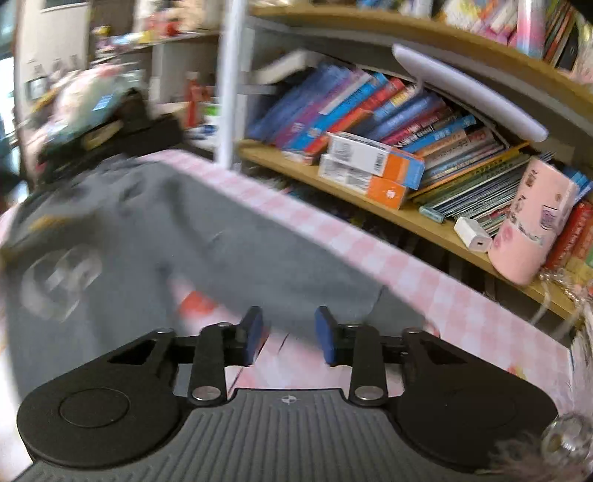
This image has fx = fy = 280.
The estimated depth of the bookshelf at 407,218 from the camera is 37.5 centimeters.
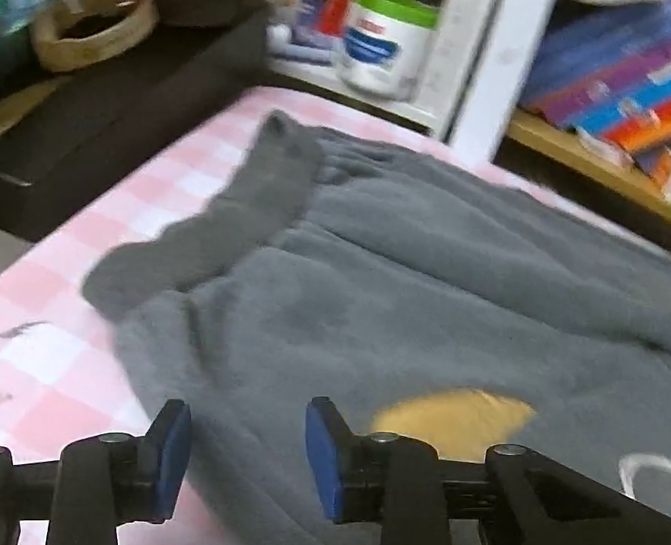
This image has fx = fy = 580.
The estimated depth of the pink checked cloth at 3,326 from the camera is 18.9 centimeters.
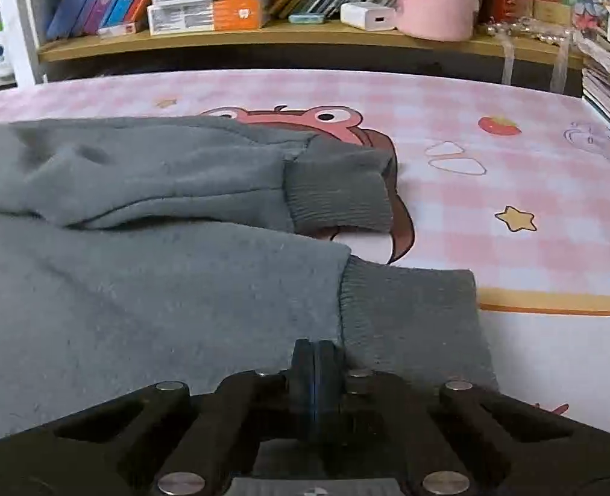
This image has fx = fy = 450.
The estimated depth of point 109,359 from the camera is 15.0 centimeters.
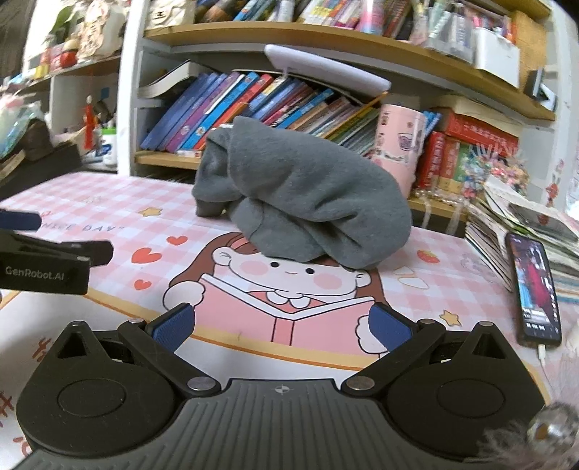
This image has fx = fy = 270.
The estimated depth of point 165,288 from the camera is 21.7 centimeters.
